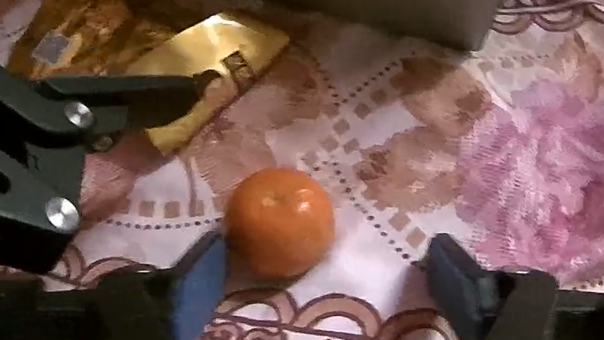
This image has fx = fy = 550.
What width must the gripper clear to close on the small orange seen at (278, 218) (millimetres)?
My estimate is 31 mm.
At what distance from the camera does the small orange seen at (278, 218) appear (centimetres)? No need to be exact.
Depth: 16 cm.
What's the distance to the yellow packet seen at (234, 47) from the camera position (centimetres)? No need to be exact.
19 cm, roughly.
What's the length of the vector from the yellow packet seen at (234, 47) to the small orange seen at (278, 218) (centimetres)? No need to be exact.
7 cm or so.
